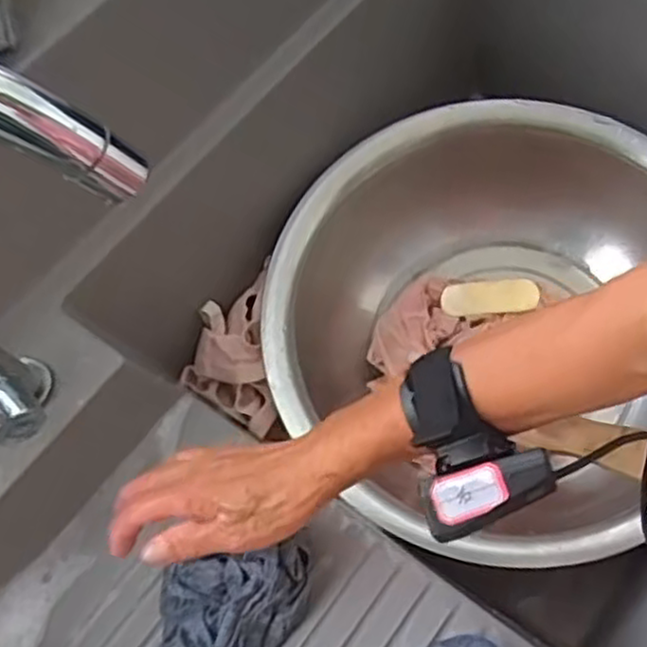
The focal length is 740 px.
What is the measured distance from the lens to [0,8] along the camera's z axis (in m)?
0.46

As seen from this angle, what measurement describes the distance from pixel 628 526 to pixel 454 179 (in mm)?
379

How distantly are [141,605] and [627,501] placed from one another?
1.198 feet

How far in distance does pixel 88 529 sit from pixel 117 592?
52mm

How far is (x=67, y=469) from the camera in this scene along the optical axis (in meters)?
0.55

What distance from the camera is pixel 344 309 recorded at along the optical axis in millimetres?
789

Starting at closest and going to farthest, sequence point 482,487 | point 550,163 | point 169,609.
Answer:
point 482,487 < point 169,609 < point 550,163

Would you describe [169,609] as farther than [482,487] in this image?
Yes

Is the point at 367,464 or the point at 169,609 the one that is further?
the point at 169,609

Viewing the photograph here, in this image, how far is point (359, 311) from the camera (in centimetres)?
79.2

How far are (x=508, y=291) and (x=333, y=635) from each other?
0.35 m

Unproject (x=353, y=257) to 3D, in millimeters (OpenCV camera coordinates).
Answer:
(39, -68, 773)

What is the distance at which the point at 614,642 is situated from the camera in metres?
0.51

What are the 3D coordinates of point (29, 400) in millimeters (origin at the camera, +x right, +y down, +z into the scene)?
(-165, 46, 475)

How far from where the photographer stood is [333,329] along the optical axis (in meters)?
0.78

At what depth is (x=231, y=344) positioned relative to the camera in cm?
63.7

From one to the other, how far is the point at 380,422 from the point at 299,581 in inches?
5.61

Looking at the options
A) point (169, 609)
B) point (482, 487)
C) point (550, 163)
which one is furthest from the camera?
point (550, 163)

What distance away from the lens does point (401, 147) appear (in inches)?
27.90

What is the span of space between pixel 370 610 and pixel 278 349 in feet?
0.74

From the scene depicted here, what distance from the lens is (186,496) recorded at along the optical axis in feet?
1.40

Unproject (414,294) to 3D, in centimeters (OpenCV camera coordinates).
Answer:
(9.1, -2.7, 68.8)
